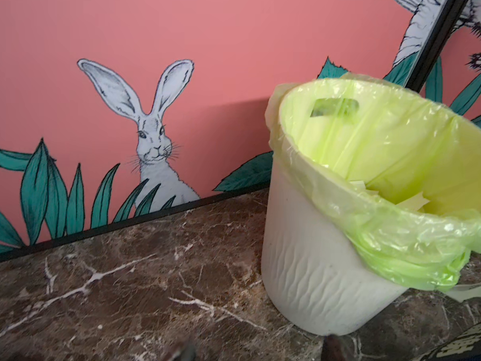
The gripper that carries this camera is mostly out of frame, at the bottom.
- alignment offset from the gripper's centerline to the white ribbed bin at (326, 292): right: 9.2 cm and down: 17.1 cm
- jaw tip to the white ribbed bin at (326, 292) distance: 27.2 cm
